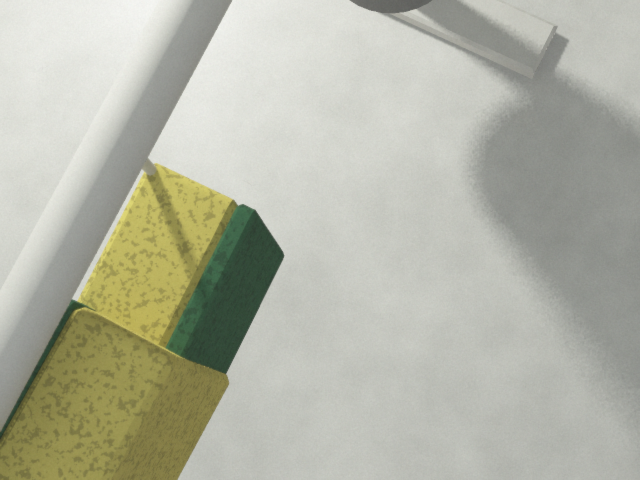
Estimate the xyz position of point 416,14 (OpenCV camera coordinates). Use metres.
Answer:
(0.052, -0.121, 0.597)

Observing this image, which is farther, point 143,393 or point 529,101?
point 529,101

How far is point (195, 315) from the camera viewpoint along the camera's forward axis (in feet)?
1.027

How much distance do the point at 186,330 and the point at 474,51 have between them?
33.7 centimetres

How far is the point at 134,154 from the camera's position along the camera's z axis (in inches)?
11.02

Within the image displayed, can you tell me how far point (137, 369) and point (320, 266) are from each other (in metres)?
0.308

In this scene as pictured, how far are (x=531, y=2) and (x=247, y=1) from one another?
0.156 metres

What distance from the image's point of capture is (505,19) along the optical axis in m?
0.594

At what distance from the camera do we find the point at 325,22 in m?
0.612

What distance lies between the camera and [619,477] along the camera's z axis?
56.3 cm

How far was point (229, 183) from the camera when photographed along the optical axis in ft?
1.971

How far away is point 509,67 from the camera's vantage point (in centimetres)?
59.8

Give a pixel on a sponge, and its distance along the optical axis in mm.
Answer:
(185, 268), 315 mm

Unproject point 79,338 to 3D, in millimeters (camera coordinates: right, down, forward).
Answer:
(-62, 26, 289)

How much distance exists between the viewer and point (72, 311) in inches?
11.51

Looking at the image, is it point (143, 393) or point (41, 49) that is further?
point (41, 49)

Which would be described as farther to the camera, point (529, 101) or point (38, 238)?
point (529, 101)

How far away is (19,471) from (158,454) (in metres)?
0.054
